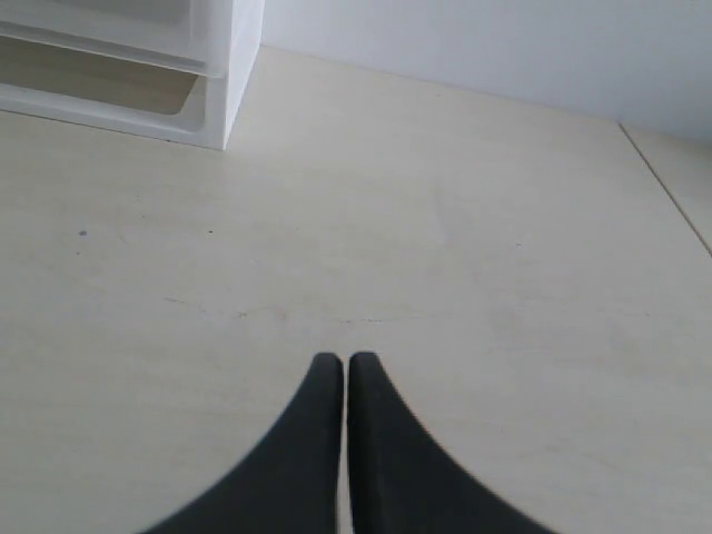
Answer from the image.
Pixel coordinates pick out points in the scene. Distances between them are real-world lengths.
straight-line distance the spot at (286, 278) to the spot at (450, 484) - 275 mm
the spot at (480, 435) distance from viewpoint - 282 mm
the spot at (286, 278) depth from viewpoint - 340 mm
